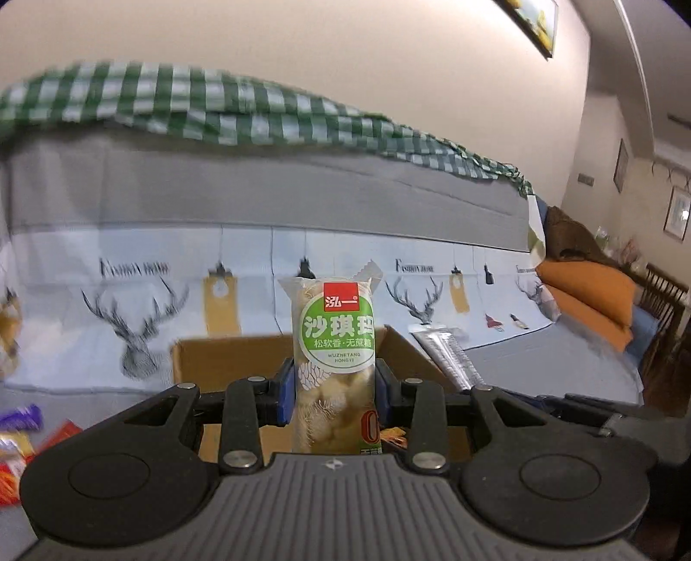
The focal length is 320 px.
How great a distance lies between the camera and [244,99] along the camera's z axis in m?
0.487

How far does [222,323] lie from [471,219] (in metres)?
0.759

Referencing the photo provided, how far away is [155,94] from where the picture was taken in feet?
1.291

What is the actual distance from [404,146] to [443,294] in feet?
1.284

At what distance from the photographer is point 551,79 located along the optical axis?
3.679 feet

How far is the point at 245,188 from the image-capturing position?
536 mm

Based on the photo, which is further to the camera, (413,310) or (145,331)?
(413,310)

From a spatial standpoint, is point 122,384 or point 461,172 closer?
point 122,384

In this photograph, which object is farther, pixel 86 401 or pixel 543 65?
pixel 543 65

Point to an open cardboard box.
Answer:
(225, 358)

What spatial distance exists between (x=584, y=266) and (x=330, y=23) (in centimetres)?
127.1

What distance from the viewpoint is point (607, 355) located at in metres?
0.794

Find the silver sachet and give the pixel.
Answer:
(449, 356)

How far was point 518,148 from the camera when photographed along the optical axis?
1166 millimetres

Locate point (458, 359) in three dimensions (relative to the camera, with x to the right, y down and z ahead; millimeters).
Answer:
(97, 56, 239)

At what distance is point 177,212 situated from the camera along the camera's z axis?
0.483 meters

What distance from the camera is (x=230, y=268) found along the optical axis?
54.9cm

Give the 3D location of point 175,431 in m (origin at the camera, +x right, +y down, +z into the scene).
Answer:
(-0.039, 0.034, 0.065)

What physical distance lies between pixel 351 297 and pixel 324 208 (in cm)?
51.9
